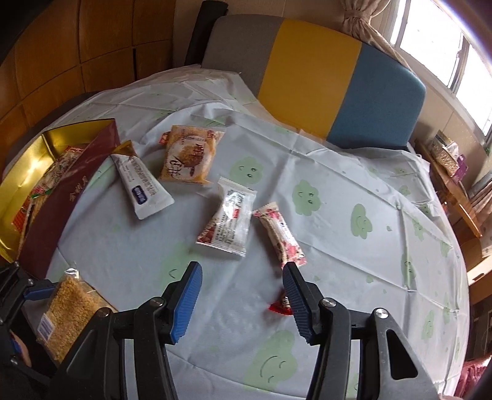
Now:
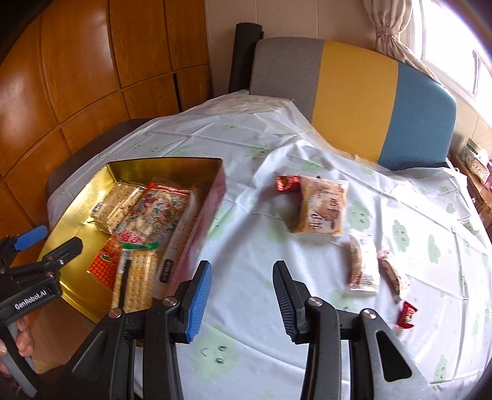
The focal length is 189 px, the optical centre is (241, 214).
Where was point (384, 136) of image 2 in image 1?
[335, 113]
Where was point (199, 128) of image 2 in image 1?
[129, 97]
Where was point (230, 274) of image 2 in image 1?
[91, 217]
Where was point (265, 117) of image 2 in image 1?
[193, 85]
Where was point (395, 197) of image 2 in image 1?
[313, 158]
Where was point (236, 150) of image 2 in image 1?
[147, 113]
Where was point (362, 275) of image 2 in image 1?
[217, 229]
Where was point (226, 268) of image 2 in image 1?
[90, 212]
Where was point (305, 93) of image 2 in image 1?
[255, 67]
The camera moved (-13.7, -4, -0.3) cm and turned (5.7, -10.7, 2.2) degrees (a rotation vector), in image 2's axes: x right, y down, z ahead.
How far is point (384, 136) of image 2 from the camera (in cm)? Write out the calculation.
In image 1: (335, 113)
Lens distortion: too large to triangulate
Estimated depth ≈ 62.4 cm
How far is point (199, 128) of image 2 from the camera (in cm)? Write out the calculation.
In image 1: (129, 97)
Lens distortion: too large to triangulate
Estimated depth ≈ 49.6 cm
